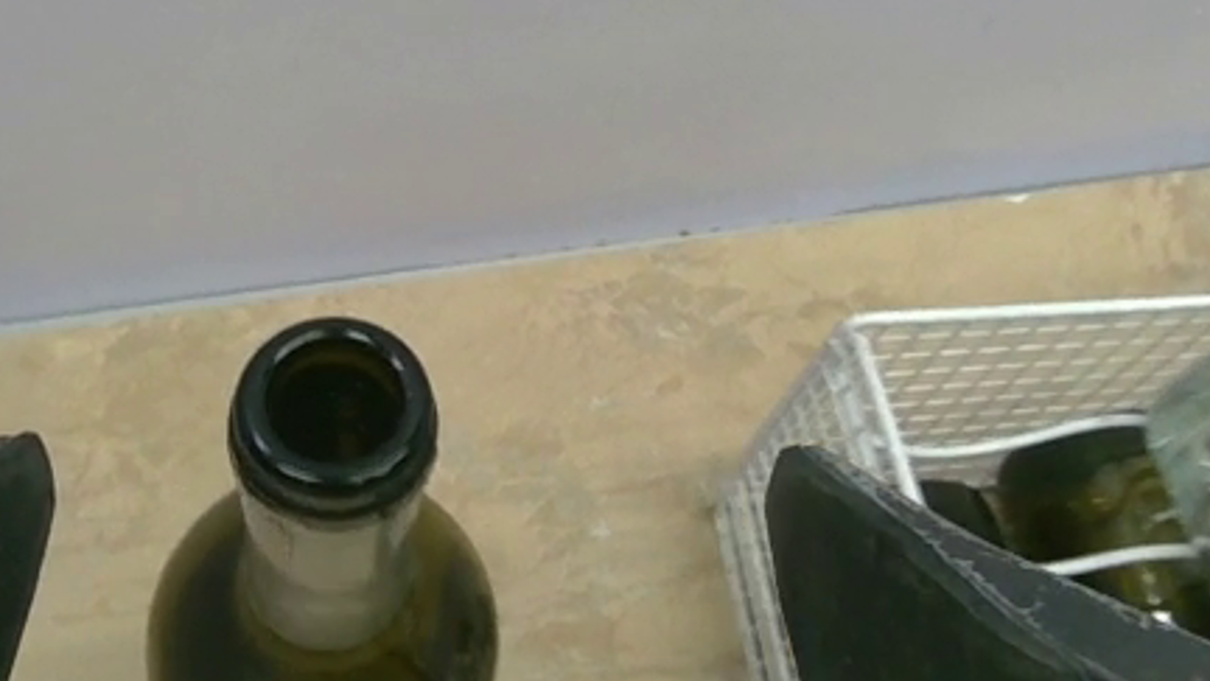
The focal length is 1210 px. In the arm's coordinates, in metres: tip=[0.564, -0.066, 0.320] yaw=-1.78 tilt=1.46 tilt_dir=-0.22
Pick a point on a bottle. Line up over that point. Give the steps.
Bottle: pixel (323, 631)
Spot straight below the gripper: (397, 544)
Error right in the image ~ -0.010 m
Error up in the image ~ 0.003 m
Image right, in the arm's axes = (cos(yaw), sin(yaw)) = (cos(-1.78), sin(-1.78)) = (-0.208, -0.978)
Image up, in the arm's axes = (-sin(yaw), cos(yaw)) = (0.978, -0.208)
Move = error right * image right + error up * image up = -0.010 * (-0.208, -0.978) + 0.003 * (0.978, -0.208) = (0.005, 0.009) m
Goal = tip + move = (0.564, -0.066) + (0.005, 0.009) = (0.569, -0.057) m
Length of the move = sqrt(0.005**2 + 0.009**2) = 0.010 m
Lined up already (within 0.02 m)? 0.010 < 0.02, so yes
